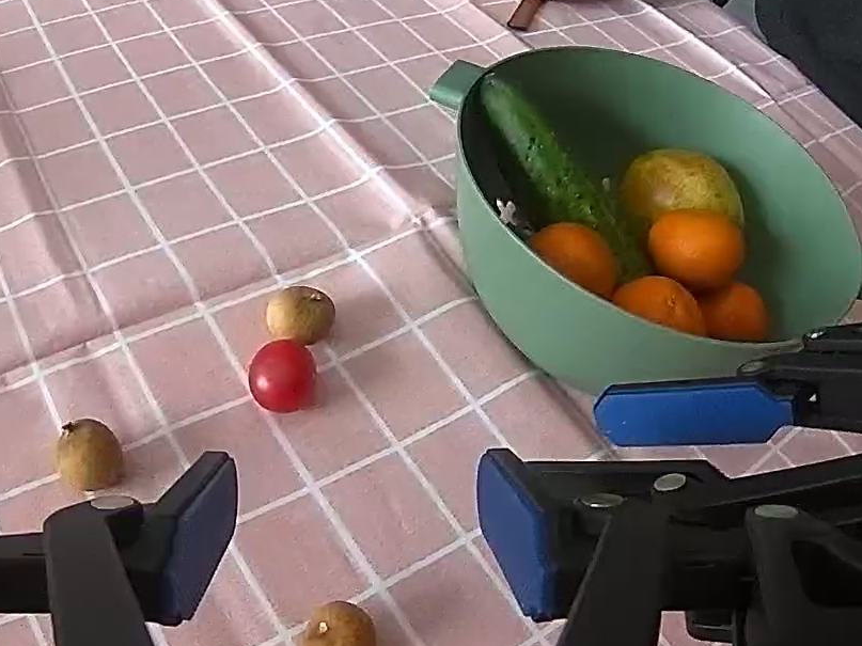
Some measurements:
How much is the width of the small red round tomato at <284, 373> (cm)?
It measures about 2.5cm.
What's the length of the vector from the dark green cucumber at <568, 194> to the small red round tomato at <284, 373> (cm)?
Looks like 13.9cm.
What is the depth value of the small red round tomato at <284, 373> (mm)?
299mm or so.
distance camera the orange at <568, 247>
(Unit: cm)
It's 29.5cm away.
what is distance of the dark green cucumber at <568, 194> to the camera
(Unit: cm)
32.7cm.
